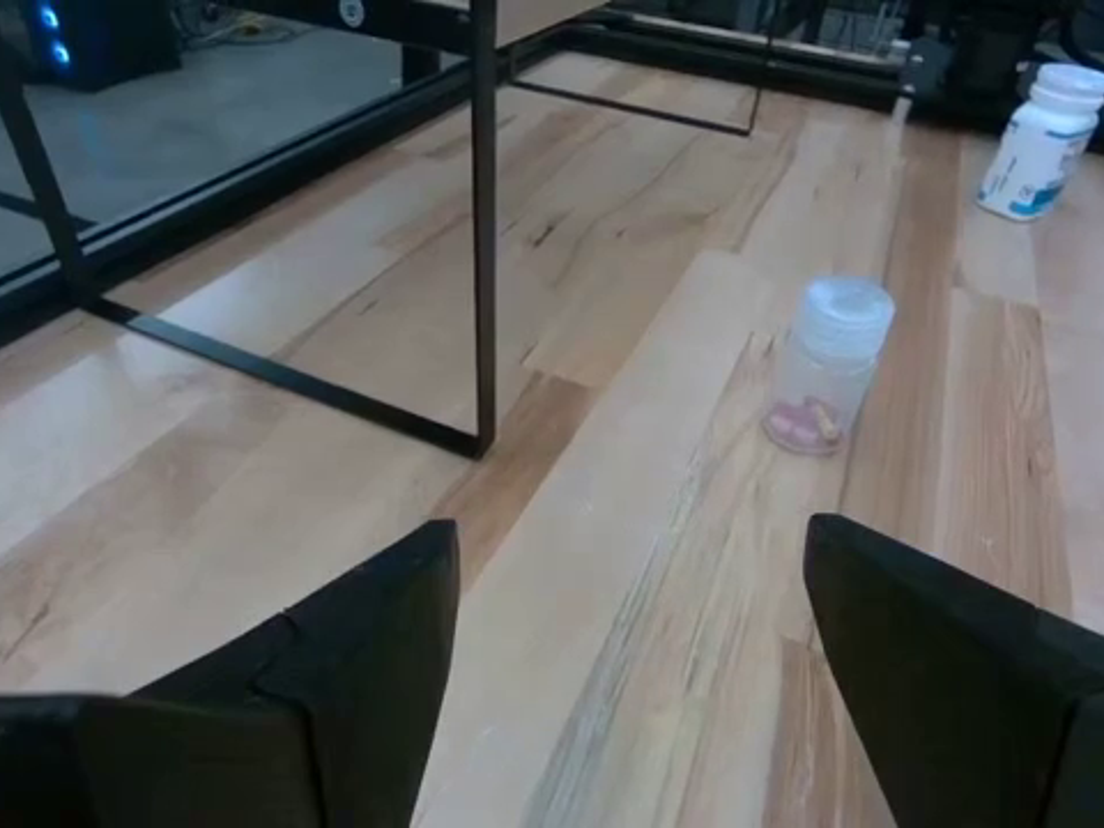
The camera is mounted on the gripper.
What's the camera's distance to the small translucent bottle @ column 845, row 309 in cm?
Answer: about 25.7 cm
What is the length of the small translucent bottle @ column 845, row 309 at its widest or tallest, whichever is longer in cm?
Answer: about 6.7 cm
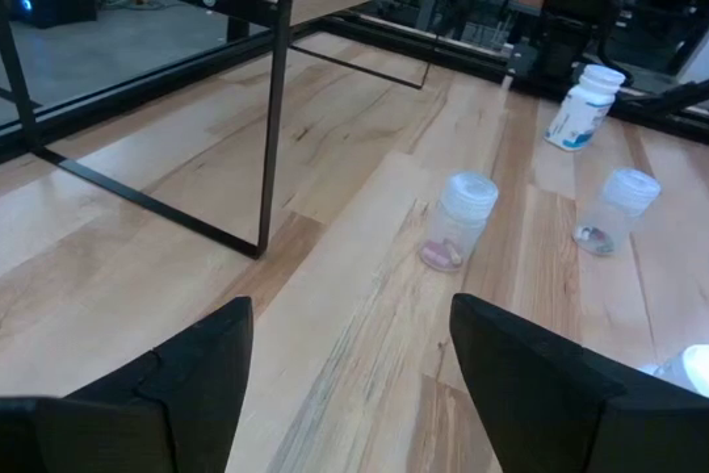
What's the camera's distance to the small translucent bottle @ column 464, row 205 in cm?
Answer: about 26.0 cm
